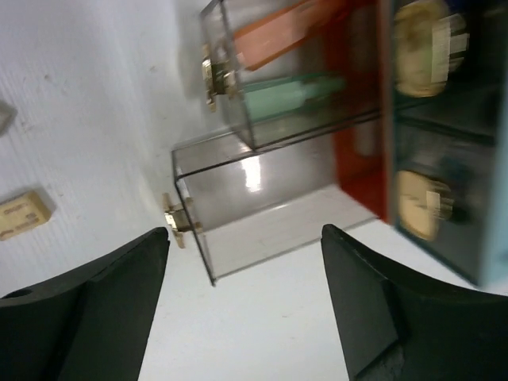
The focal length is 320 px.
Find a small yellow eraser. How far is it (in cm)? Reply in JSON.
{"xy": [25, 212], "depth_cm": 20.6}
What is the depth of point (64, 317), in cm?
6.9
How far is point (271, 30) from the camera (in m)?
0.201
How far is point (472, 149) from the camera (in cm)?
14.0
